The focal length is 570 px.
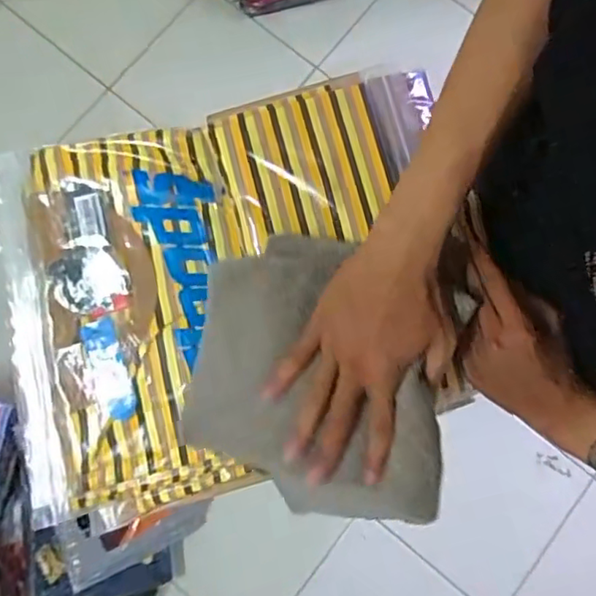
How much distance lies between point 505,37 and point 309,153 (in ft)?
0.595

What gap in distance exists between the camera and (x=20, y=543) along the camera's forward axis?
147.4cm

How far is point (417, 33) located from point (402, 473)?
4.456ft

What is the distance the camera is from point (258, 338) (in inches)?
18.13

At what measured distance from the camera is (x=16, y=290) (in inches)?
20.31

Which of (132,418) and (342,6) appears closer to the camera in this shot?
(132,418)

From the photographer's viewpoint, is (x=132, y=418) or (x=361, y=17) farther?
(x=361, y=17)

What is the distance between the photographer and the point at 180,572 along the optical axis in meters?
1.488

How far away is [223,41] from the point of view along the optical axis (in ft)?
4.854

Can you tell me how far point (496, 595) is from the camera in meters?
1.398

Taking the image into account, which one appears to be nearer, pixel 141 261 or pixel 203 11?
pixel 141 261

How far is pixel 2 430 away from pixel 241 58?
1.052 meters

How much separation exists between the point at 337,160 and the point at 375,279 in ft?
0.410

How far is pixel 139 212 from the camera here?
19.84 inches

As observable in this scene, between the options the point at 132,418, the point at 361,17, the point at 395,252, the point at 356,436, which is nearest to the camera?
the point at 395,252

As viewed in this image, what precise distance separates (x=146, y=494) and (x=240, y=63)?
1256 mm

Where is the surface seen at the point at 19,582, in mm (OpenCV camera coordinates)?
(-603, 615, 1465)

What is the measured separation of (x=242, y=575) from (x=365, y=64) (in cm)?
131.9

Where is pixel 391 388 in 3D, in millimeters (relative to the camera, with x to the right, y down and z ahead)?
(71, 64, 427)

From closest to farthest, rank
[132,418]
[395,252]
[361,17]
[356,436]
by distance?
[395,252] < [356,436] < [132,418] < [361,17]

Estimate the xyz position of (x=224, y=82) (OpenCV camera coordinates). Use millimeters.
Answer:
(-191, -578, 1491)

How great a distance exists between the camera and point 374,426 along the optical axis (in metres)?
0.441

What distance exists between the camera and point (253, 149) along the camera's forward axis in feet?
1.549
